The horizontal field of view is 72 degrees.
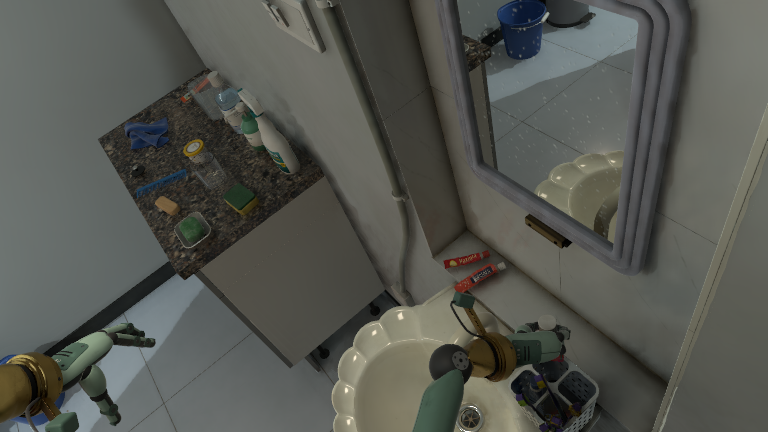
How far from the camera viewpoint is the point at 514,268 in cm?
117.0

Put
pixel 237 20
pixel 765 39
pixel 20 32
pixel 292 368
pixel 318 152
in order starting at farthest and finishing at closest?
pixel 292 368 → pixel 20 32 → pixel 318 152 → pixel 237 20 → pixel 765 39

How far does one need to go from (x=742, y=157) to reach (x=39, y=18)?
2.086 meters

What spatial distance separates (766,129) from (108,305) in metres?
2.755

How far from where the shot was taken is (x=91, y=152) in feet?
7.014

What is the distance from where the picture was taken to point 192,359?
2.337 metres

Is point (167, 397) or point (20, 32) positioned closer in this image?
point (20, 32)

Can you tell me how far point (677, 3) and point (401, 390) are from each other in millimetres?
961

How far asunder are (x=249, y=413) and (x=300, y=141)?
1148mm

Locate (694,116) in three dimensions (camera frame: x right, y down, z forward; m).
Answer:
(0.309, -0.099, 0.529)

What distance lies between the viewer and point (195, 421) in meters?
2.146

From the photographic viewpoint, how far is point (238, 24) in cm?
131.5

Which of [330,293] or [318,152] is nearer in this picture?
[318,152]

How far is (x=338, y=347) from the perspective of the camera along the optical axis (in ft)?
7.141

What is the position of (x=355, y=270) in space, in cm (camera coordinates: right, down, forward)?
(-10.3, 19.8, 192.7)

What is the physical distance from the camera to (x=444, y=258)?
1.237 meters

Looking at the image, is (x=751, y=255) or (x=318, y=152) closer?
(x=751, y=255)

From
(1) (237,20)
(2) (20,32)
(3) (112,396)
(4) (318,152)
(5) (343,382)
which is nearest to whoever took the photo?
(5) (343,382)

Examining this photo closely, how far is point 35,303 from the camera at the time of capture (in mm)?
2329

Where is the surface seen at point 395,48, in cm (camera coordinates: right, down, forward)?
(1.9, -27.0, 85.6)

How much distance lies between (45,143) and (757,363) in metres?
2.271

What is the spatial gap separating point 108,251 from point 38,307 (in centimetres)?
37.4

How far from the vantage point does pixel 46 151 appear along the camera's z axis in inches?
80.15
